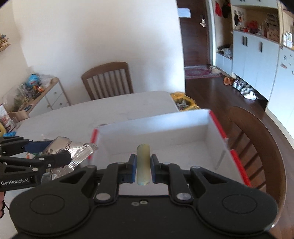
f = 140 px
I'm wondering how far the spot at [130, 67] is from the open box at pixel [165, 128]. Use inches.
41.3

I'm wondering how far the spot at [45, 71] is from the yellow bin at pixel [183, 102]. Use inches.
59.8

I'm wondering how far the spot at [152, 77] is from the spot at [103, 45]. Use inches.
21.8

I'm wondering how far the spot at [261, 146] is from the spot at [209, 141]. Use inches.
7.7

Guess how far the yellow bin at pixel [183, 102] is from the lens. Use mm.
1327

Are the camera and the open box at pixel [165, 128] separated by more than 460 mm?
no

